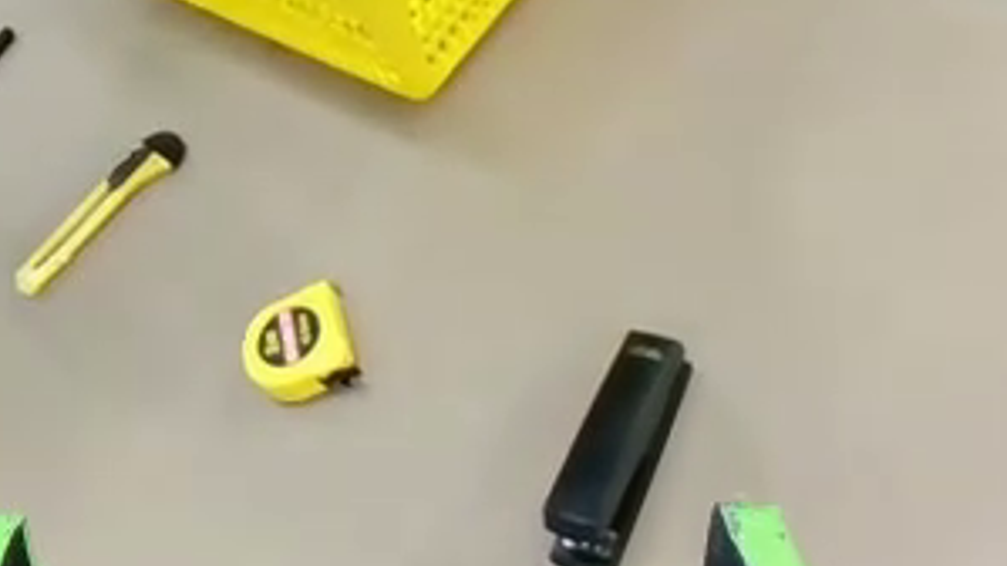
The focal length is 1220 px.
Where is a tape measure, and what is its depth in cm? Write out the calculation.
Location: (298, 352)
Edges: (246, 370), (349, 327)
Size in pixels = √((349 − 246)² + (370 − 327)²) = 112 px
Actual size ≈ 6.1 cm
Distance = focal length × actual size / size in pixels = 1220 × 6.1 / 112 = 66.4 cm
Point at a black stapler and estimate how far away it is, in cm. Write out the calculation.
Location: (604, 480)
Edges: (576, 439), (655, 469)
Size in pixels = √((655 − 576)² + (469 − 439)²) = 85 px
Actual size ≈ 4.0 cm
Distance = focal length × actual size / size in pixels = 1220 × 4.0 / 85 = 57.4 cm
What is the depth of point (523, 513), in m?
0.58
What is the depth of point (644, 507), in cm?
56.6
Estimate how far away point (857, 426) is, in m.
0.55
